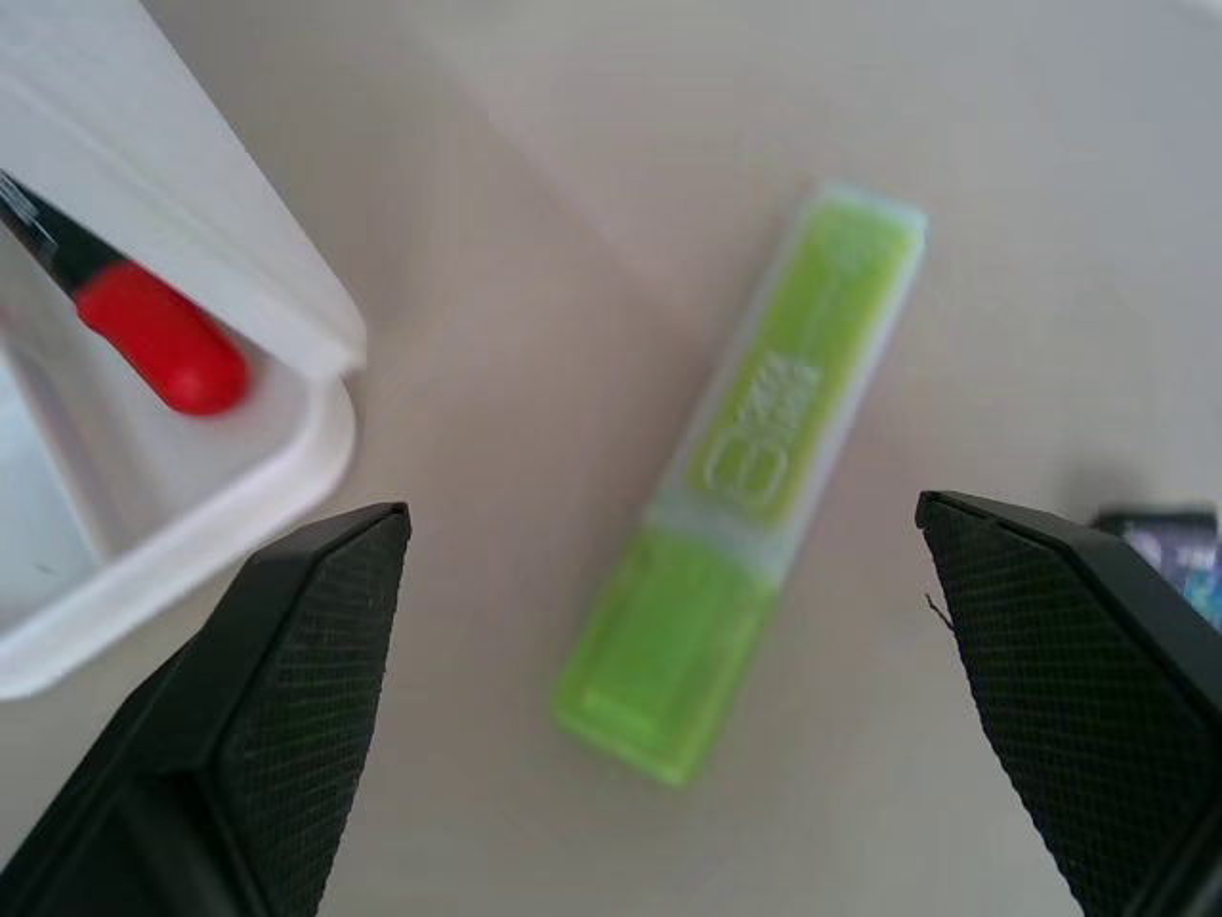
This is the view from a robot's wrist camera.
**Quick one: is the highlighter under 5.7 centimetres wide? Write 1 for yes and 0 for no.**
1

